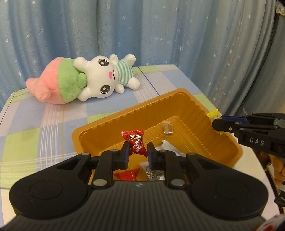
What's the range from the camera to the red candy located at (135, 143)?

5.9 inches from the camera.

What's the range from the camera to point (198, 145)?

11.2 inches from the camera.

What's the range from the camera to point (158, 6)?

16.2 inches from the camera.

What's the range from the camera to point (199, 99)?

15.9 inches from the camera.

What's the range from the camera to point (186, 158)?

3.7 inches from the camera.

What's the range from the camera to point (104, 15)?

15.3 inches from the camera.

